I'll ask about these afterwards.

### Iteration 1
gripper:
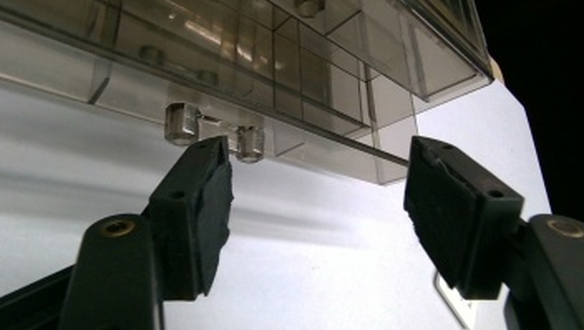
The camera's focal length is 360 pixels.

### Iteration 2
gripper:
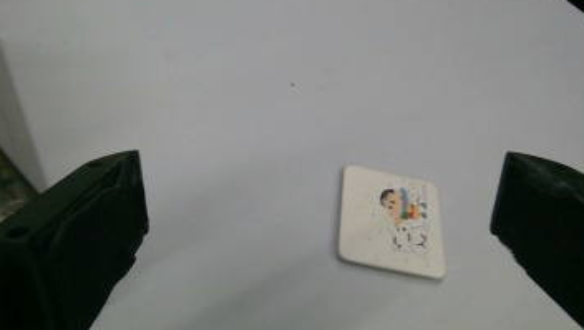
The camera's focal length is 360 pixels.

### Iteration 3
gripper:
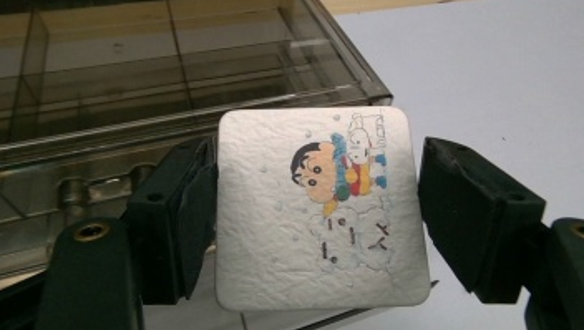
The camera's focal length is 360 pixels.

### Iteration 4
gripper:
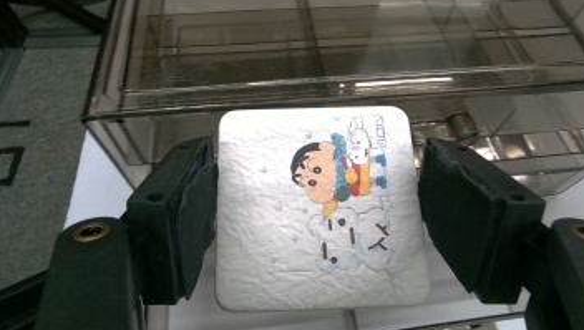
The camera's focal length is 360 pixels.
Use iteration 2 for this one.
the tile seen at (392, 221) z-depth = 19.1 centimetres
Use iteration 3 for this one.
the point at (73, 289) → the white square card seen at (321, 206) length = 5.7 centimetres
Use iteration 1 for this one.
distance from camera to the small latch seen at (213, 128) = 10.3 centimetres
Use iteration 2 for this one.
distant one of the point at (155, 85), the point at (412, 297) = The point at (155, 85)
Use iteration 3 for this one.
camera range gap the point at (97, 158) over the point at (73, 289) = 7.3 centimetres
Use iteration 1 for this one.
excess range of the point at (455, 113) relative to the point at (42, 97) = 26.4 centimetres
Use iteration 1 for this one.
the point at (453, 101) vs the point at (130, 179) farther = The point at (453, 101)
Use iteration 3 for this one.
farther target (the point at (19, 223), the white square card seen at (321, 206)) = The point at (19, 223)
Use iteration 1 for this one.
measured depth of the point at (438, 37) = 14.2 centimetres
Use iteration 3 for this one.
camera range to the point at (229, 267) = 9.0 centimetres
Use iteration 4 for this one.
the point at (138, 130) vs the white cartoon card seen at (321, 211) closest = The white cartoon card seen at (321, 211)
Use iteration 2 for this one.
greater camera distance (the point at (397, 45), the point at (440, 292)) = The point at (397, 45)
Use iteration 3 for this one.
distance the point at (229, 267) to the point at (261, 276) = 0.8 centimetres
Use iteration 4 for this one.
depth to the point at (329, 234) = 9.3 centimetres
